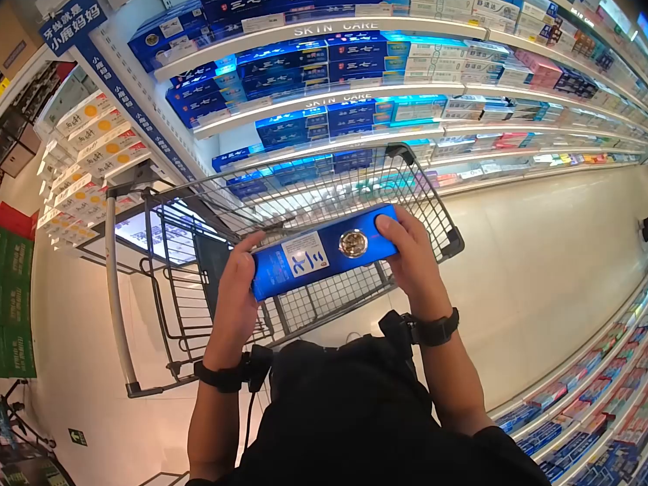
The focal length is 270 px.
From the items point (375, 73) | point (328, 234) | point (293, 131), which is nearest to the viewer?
point (328, 234)

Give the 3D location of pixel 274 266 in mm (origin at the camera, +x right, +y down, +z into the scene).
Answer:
(-55, 26, 295)

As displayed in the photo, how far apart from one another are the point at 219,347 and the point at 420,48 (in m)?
0.821

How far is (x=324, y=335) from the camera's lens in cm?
131.6

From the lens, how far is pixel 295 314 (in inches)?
34.98

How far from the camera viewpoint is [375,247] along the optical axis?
0.994ft

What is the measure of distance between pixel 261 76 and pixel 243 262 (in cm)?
54.5

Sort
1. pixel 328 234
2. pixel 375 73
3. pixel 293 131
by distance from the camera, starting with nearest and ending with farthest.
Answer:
1. pixel 328 234
2. pixel 375 73
3. pixel 293 131

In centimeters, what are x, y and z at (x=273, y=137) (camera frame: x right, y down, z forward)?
(-16.2, -34.7, 81.7)

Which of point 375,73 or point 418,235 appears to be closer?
point 418,235

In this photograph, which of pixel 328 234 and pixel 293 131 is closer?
pixel 328 234

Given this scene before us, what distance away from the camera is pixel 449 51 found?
22.54 inches

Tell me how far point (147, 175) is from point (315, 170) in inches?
25.70

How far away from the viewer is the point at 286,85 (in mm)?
626

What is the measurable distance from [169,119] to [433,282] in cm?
69.1

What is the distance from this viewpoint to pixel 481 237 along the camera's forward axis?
4.449 feet

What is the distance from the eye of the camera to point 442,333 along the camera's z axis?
0.295m

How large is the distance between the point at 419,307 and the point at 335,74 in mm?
628

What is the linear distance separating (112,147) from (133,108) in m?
0.151

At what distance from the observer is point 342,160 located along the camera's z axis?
104.2 centimetres

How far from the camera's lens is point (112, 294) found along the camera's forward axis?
417 mm

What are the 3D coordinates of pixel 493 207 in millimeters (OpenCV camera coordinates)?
(960, -211, 1287)
